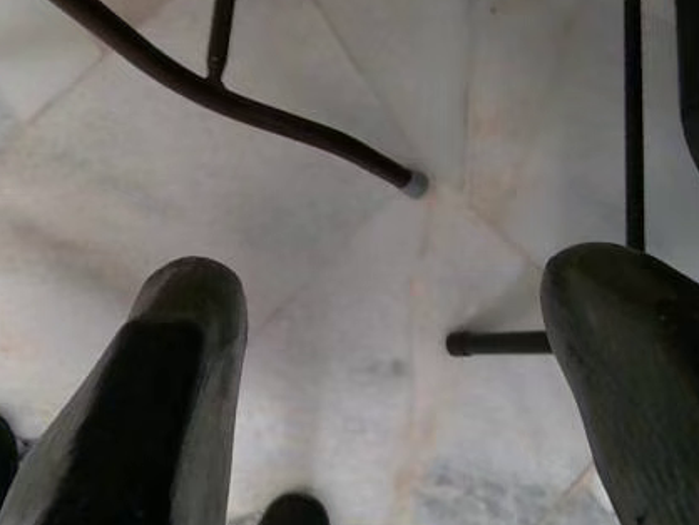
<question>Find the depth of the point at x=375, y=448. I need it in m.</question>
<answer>approximately 0.645 m</answer>
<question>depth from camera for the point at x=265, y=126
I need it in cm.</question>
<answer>approximately 56.6 cm</answer>
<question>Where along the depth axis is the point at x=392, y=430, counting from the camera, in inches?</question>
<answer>approximately 25.6 in</answer>
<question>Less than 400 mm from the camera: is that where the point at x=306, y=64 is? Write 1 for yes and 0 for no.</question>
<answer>0</answer>
